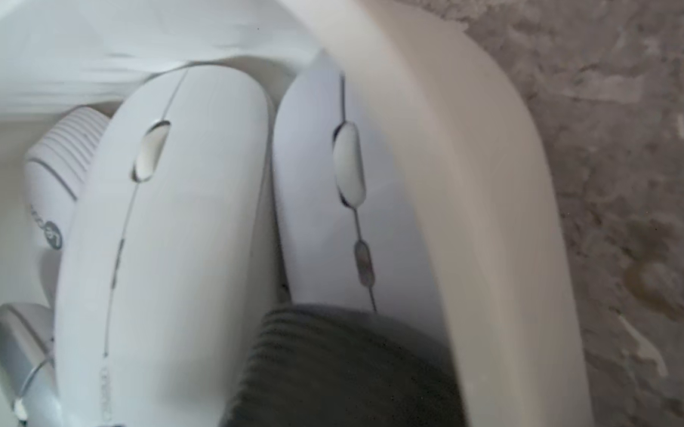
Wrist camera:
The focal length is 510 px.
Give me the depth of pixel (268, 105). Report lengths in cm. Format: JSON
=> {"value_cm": 12.5}
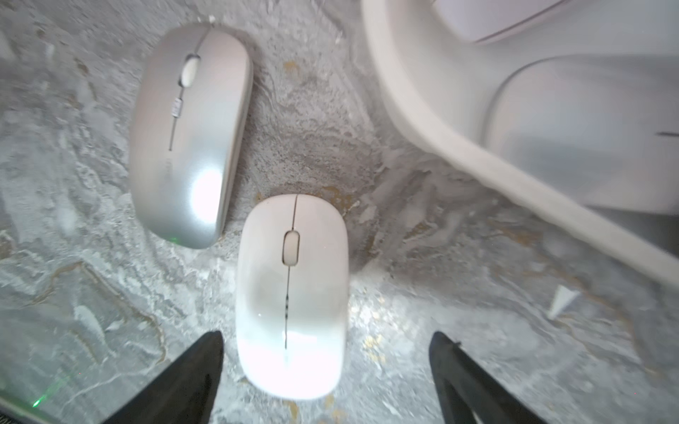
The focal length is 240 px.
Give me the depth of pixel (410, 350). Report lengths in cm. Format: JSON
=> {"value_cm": 14.0}
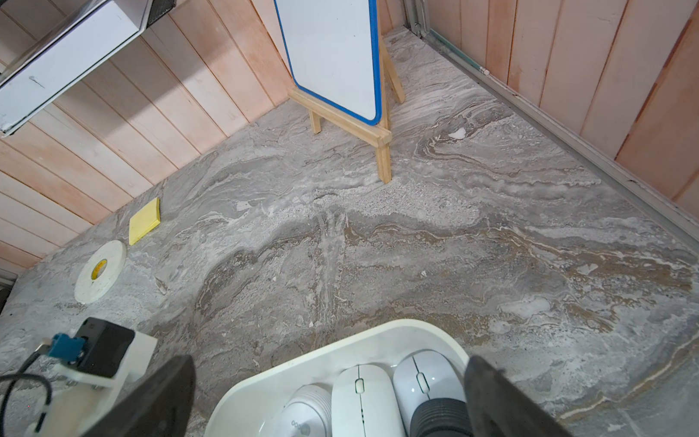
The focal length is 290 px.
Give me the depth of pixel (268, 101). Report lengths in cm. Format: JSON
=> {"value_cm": 62.3}
